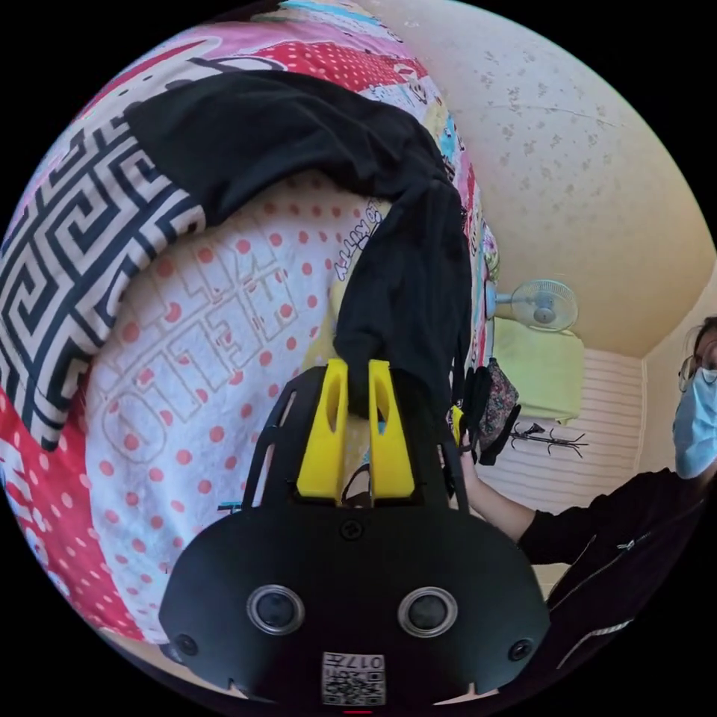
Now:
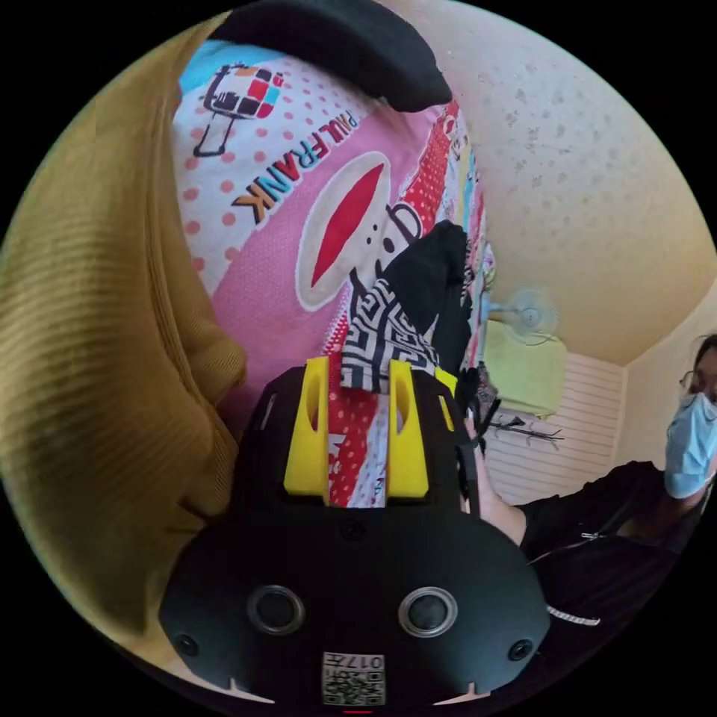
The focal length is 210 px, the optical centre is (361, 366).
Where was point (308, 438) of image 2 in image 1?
moved
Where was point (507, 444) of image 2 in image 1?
[526, 454]
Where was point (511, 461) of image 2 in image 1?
[531, 473]
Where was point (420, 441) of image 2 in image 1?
moved
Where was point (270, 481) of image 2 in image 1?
on the gripper
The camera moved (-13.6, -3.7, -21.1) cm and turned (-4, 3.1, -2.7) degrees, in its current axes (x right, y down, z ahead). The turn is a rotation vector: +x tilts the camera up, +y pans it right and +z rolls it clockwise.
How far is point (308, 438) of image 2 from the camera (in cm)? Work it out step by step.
Match in image 1: it moved, so can't triangulate
Depth by eye ~ 7.7 cm
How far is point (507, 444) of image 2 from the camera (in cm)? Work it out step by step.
Match in image 1: (526, 454)
Lens distortion: too large to triangulate
Depth by eye ~ 212.9 cm
